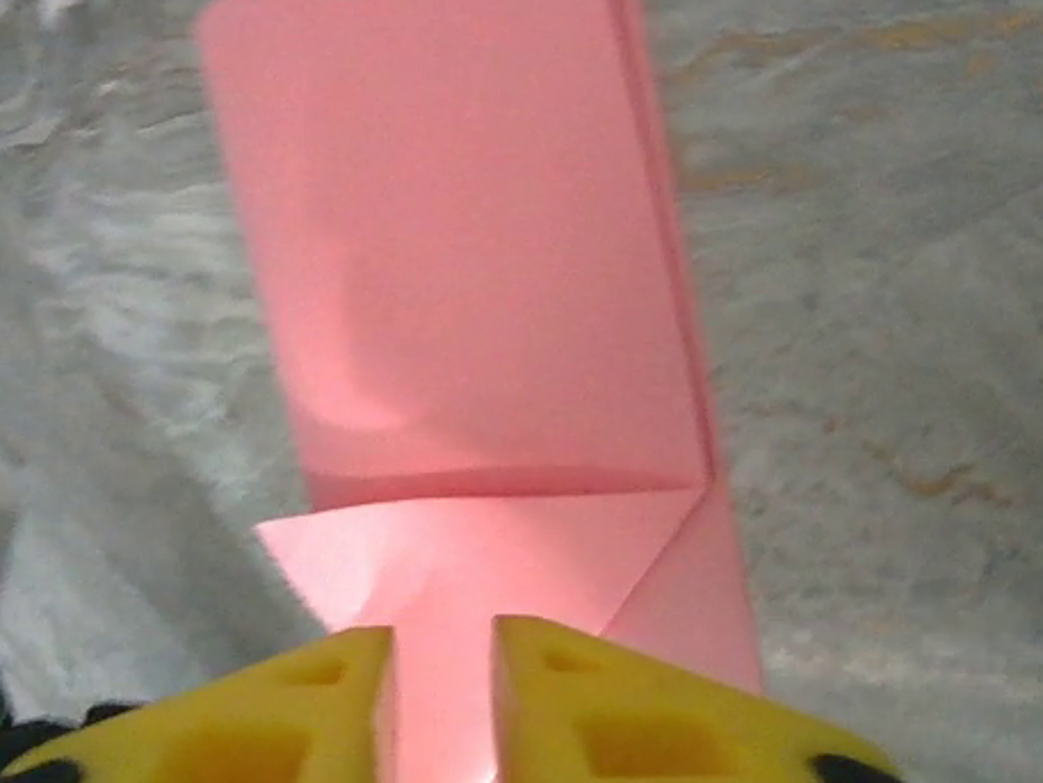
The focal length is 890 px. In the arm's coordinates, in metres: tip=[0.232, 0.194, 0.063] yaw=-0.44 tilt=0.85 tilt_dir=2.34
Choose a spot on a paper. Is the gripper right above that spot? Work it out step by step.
Paper: at (430, 74)
Where the gripper would land: (698, 528)
Error right in the image ≈ -0.050 m
Error up in the image ≈ 0.067 m
Image right, in the arm's axes = (cos(yaw), sin(yaw)) = (cos(-0.44), sin(-0.44)) = (0.905, -0.426)
Image up, in the arm's axes = (-sin(yaw), cos(yaw)) = (0.426, 0.905)
Move = error right · image right + error up · image up = -0.050 · (0.905, -0.426) + 0.067 · (0.426, 0.905) = (-0.017, 0.082) m
New position = tip + move = (0.232, 0.194) + (-0.017, 0.082) = (0.215, 0.276) m
Length of the move = √((-0.017)² + 0.082²) = 0.084 m
Lined up (within 0.02 m)? 0.084 ≥ 0.02, so no
